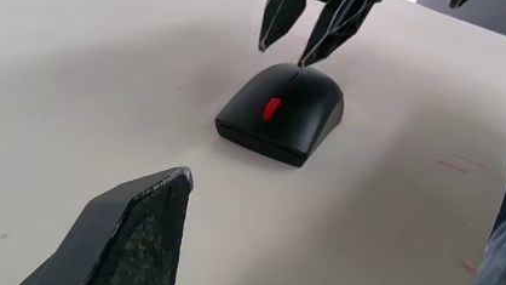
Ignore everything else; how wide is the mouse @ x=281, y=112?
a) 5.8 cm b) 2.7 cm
a)
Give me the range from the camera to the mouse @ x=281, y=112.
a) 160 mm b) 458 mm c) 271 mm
c)
